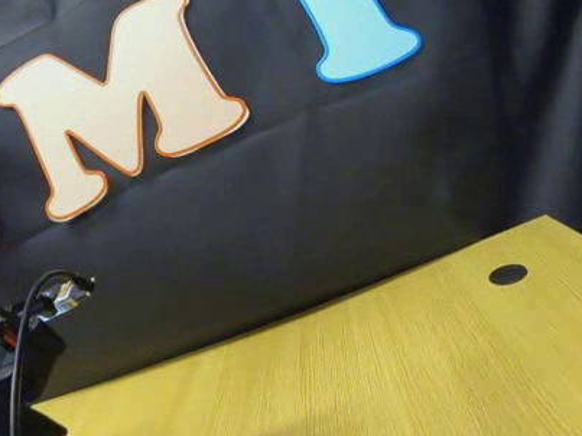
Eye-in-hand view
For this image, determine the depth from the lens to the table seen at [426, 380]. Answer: 495 millimeters.
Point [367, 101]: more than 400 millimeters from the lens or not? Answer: Yep.
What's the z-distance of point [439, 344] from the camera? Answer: 554 millimeters.
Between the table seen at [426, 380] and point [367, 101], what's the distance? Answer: 501 millimeters.
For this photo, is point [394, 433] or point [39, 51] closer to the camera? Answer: Point [394, 433].
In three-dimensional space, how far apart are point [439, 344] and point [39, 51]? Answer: 864 millimeters.
